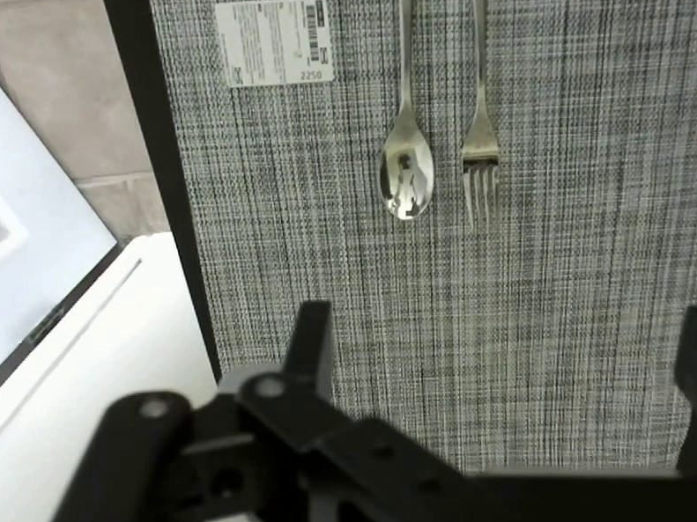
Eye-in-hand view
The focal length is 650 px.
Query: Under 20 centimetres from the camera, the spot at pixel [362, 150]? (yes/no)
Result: No.
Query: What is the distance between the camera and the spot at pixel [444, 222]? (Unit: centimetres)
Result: 40.1 centimetres.
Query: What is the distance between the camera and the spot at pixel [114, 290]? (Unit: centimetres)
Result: 110.6 centimetres.
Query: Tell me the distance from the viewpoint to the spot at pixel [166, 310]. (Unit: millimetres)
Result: 1047 millimetres.
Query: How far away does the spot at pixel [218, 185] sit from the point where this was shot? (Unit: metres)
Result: 0.398 metres.
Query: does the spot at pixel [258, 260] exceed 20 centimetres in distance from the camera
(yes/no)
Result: Yes.
